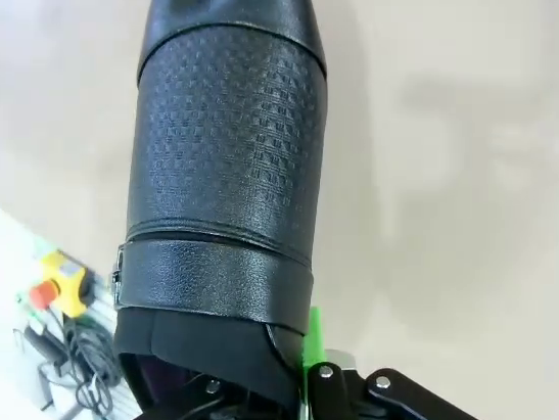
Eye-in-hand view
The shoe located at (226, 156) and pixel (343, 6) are 0.15 meters apart.
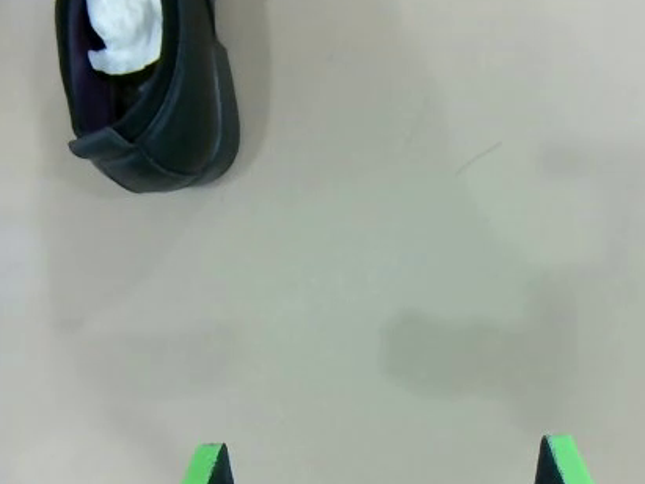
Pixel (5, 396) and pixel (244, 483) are 0.20 meters apart.
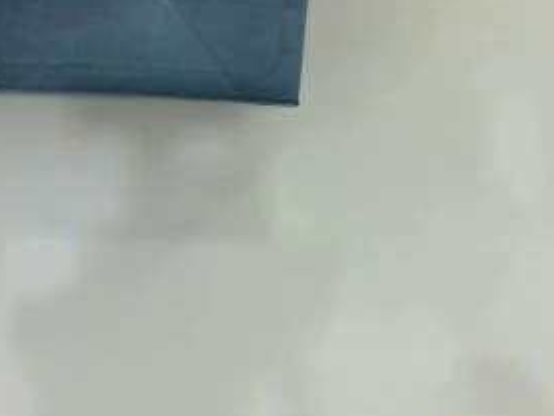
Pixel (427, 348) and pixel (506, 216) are 0.09 meters apart.
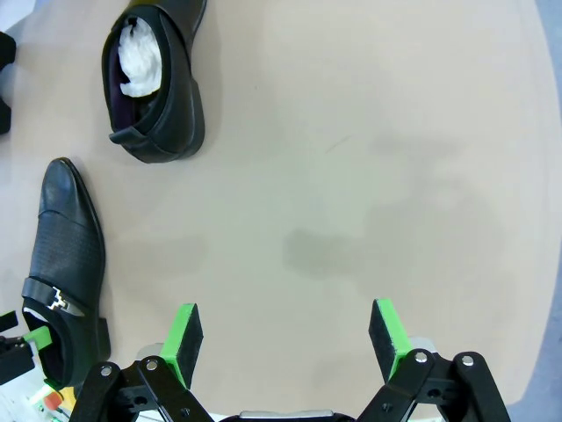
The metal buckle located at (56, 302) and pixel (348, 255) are 0.31 meters apart.
